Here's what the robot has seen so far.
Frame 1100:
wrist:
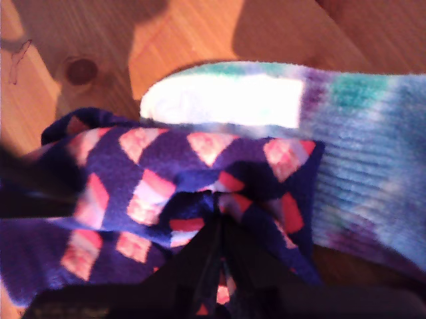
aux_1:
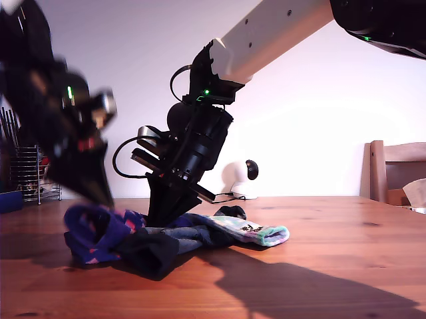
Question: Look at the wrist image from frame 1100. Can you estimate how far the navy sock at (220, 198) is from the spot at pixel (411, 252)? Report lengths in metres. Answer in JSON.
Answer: {"result_m": 0.068}

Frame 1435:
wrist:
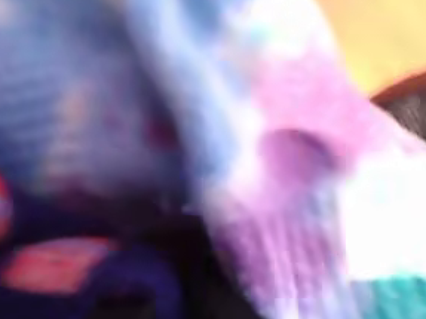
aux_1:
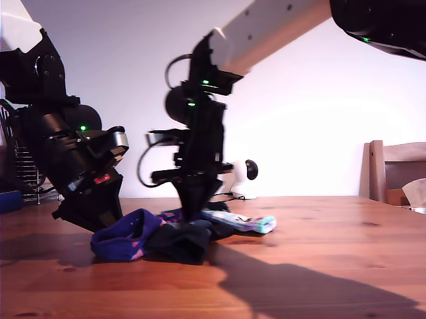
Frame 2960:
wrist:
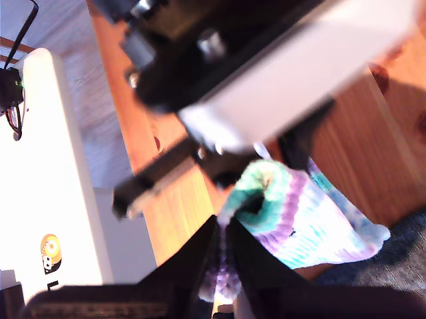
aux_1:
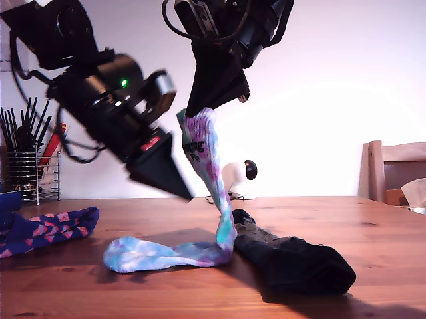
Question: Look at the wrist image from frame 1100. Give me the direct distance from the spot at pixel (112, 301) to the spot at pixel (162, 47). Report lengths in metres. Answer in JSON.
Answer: {"result_m": 0.133}

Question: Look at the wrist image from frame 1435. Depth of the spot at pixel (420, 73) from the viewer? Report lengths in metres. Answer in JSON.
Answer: {"result_m": 0.154}

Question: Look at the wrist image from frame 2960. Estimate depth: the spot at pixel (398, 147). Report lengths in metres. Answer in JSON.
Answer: {"result_m": 0.258}

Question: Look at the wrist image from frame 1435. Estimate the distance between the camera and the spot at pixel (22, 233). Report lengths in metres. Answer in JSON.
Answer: {"result_m": 0.131}

